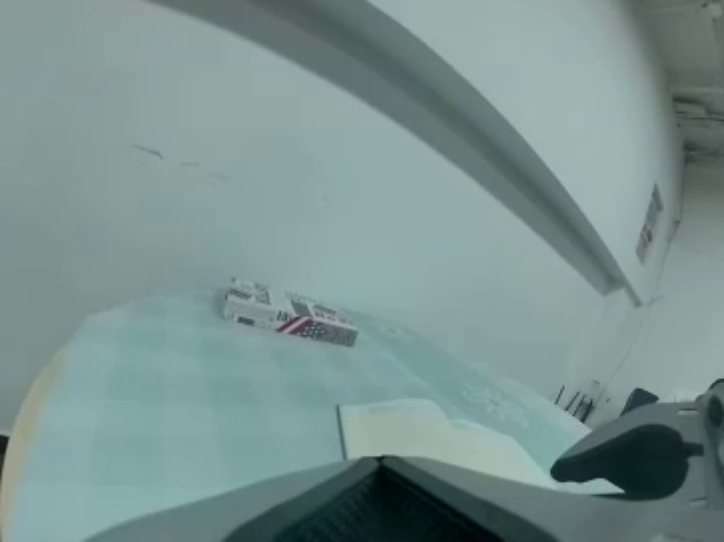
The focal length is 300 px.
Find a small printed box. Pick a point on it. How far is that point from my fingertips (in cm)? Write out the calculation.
Where the fingertips would meet: at (386, 453), depth ~ 11.0 cm
Small printed box: at (262, 305), depth ~ 51.3 cm
Forward = object depth - fingertip depth = 51.3 - 11.0 = 40.3 cm
Right of the fingertips ~ -19.0 cm
Down from the fingertips ~ -7.0 cm
Total distance = sqrt(forward**2 + right**2 + down**2) = sqrt(40.3**2 + (-19.0)**2 + (-7.0)**2) = 45.1 cm
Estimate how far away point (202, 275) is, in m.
0.72
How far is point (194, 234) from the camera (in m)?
0.68
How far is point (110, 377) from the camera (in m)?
0.23
